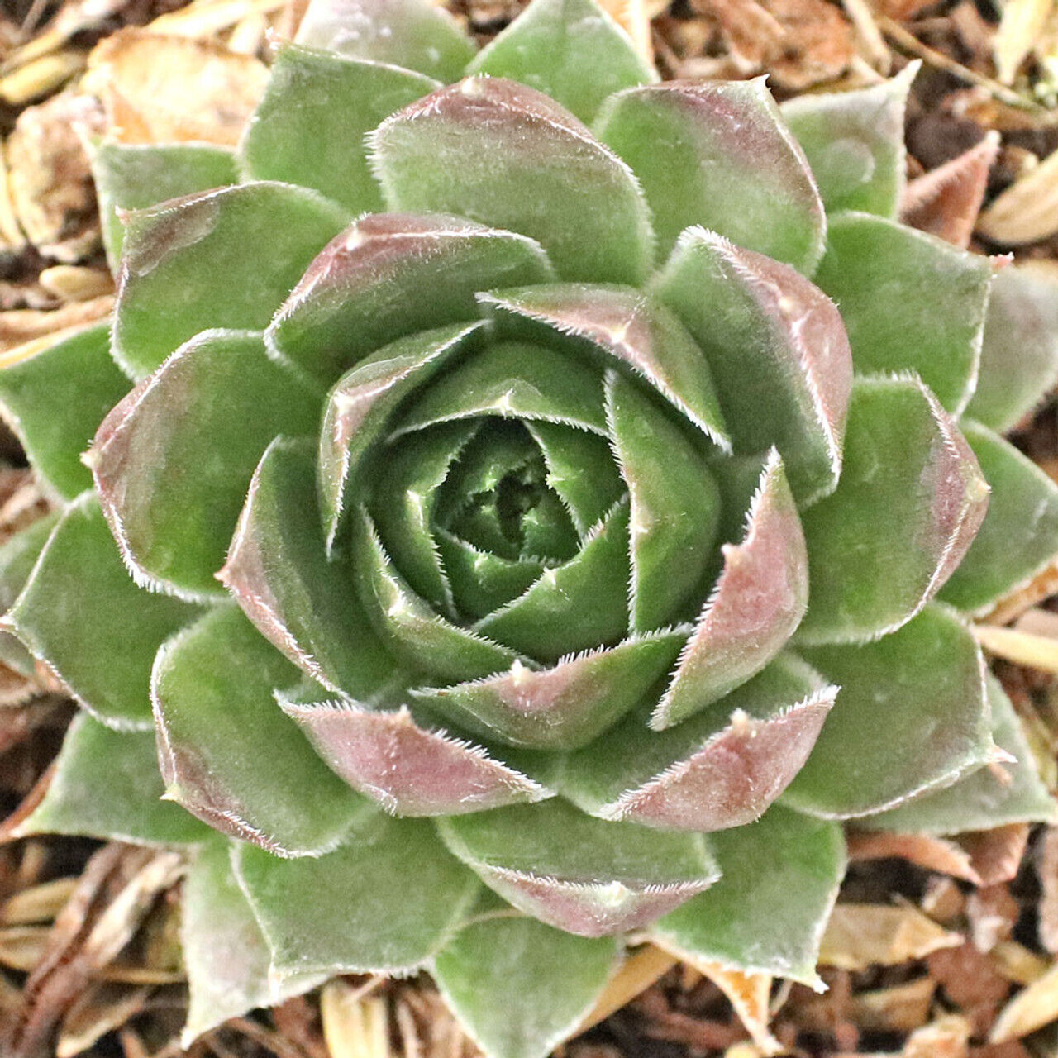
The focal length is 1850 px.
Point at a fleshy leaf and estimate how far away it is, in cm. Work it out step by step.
Location: (395, 287)
Opposite edges: (268, 335), (524, 236)
Size in pixels = sqrt((524 - 268)**2 + (335 - 236)**2) = 274 px
Actual size ~ 1.9 cm
Distance from the camera = focal length * actual size / size in pixels = 1850 * 1.9 / 274 = 12.8 cm
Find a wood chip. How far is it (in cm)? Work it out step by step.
Location: (174, 87)
Opposite edges: (86, 74), (257, 99)
Size in pixels = sqrt((257 - 86)**2 + (99 - 74)**2) = 173 px
Actual size ~ 1.5 cm
Distance from the camera = focal length * actual size / size in pixels = 1850 * 1.5 / 173 = 16.0 cm
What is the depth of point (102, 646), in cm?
13.5
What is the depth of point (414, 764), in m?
0.12
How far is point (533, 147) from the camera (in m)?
0.13
